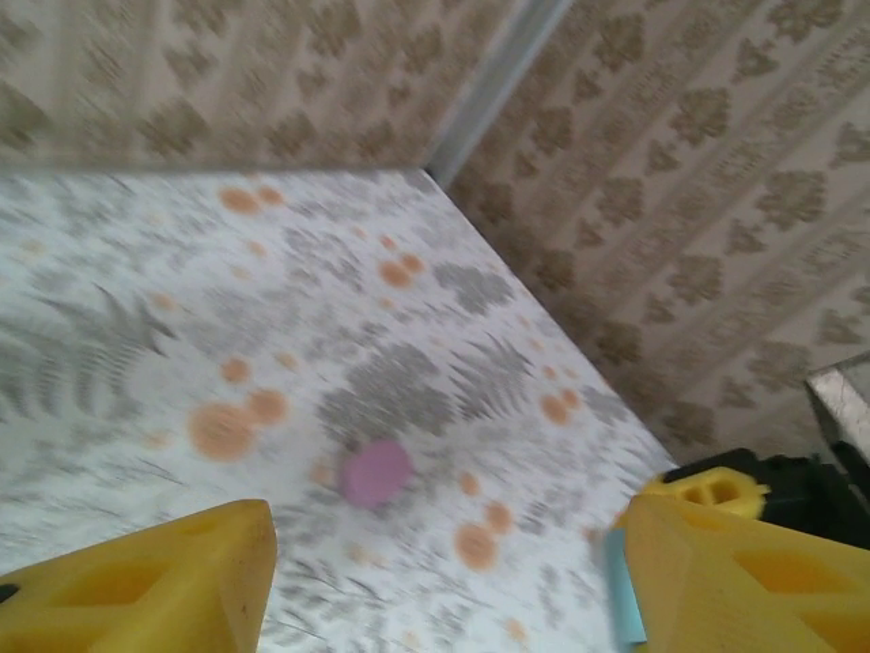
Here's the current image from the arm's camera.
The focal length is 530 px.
Does the pink case at pixel (x=377, y=472) fit in 0.1 m of space side to side? Write 1 for yes and 0 for no.
1

What does the pink case at pixel (x=377, y=472) measure lengthwise? Reply in plain English.
Measured end to end, the pink case at pixel (x=377, y=472) is approximately 0.061 m.

What is the Euclidean distance between the pink case at pixel (x=377, y=472) and the corner post at pixel (x=483, y=97)? Reply in plain English.
The real-world distance between the pink case at pixel (x=377, y=472) and the corner post at pixel (x=483, y=97) is approximately 0.597 m.

The corner post at pixel (x=483, y=97) — depth? Reply in plain English.
Along the camera's viewing axis, the corner post at pixel (x=483, y=97) is 0.778 m out.

